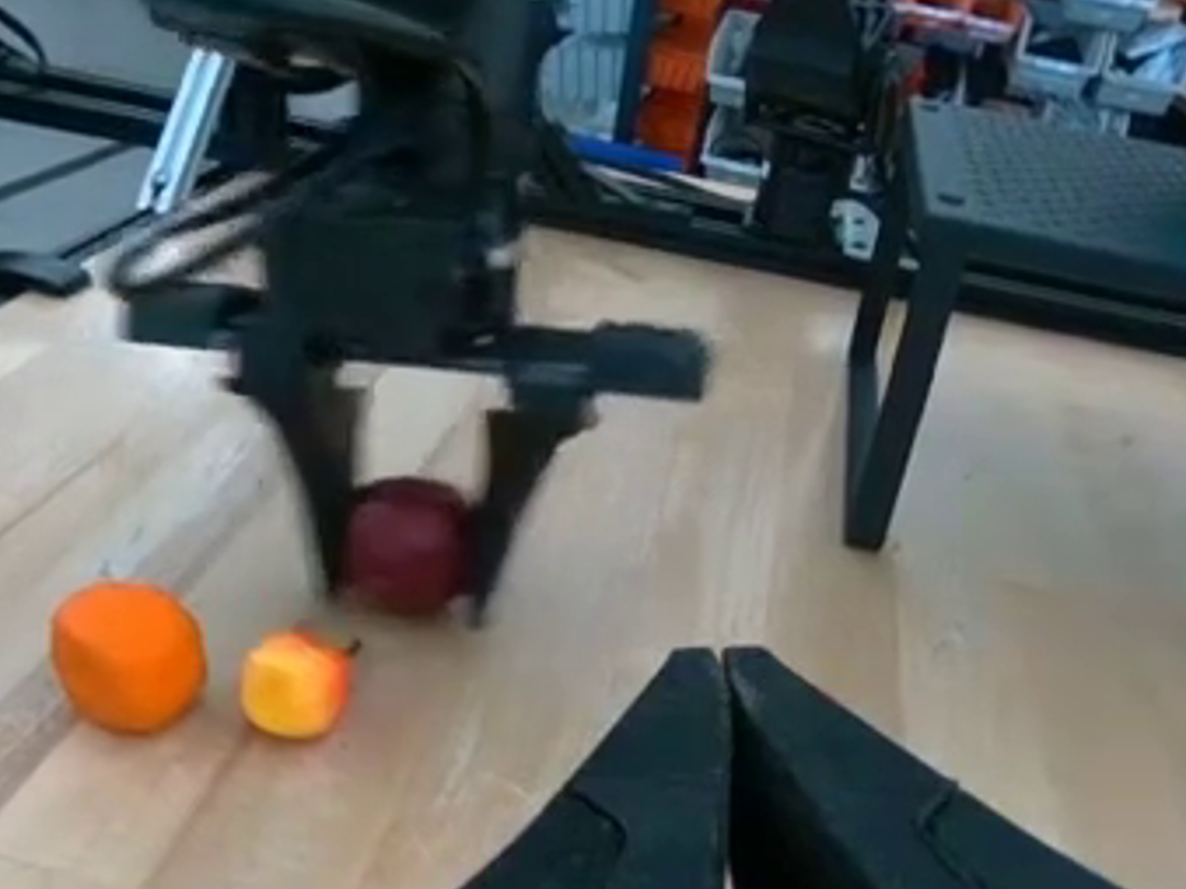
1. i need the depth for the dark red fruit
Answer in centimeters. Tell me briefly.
Depth: 36.2 cm.
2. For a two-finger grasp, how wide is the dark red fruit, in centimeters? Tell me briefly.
Close to 4.0 cm.
